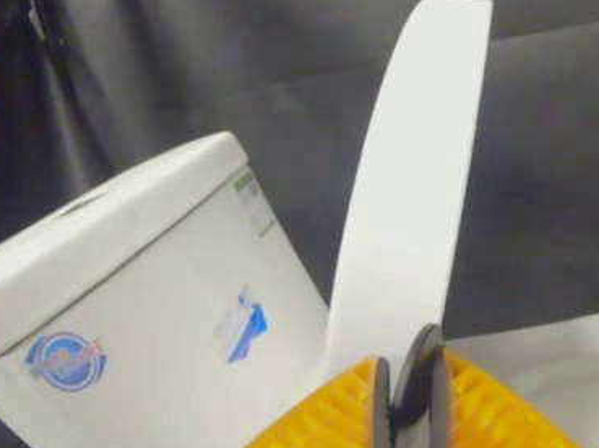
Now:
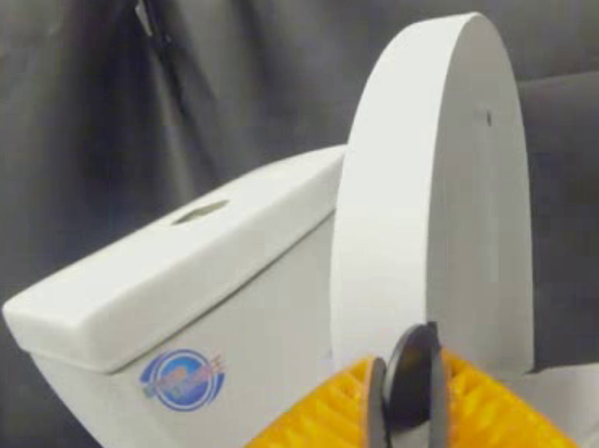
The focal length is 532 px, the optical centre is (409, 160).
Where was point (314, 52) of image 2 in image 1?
[201, 45]
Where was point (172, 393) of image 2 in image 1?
[58, 374]
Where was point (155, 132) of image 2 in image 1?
[49, 131]
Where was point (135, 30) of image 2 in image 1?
[28, 34]
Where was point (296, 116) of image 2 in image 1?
[187, 107]
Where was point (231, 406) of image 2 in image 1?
[117, 387]
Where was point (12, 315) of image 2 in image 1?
out of view
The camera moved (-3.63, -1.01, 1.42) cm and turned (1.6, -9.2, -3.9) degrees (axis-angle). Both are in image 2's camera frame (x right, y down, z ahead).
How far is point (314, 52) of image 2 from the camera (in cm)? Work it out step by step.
Same point in image 1: (201, 45)
Lens distortion: too large to triangulate
Depth by eye ≈ 68.8 cm
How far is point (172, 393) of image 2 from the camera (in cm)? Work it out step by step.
Same point in image 1: (58, 374)
Lens distortion: too large to triangulate
Depth by eye ≈ 21.4 cm
